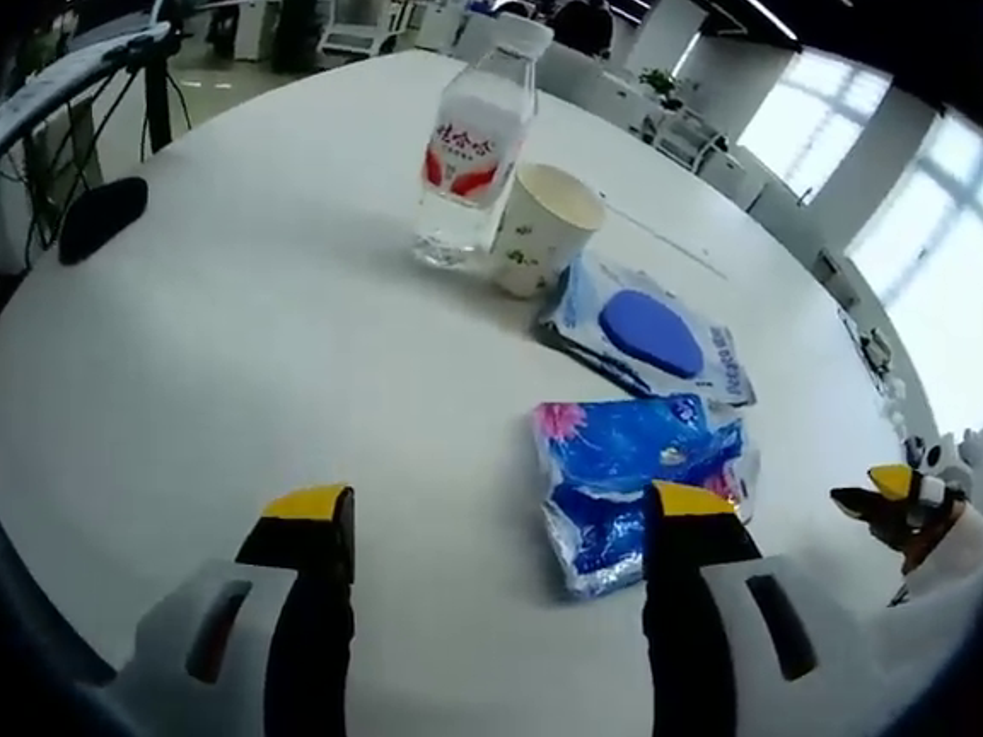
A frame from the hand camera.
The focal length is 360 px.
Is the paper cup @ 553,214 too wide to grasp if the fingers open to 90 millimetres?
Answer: No.
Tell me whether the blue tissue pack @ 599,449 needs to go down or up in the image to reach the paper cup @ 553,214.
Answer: Up.
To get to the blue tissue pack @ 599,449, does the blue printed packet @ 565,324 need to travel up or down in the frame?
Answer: Down.
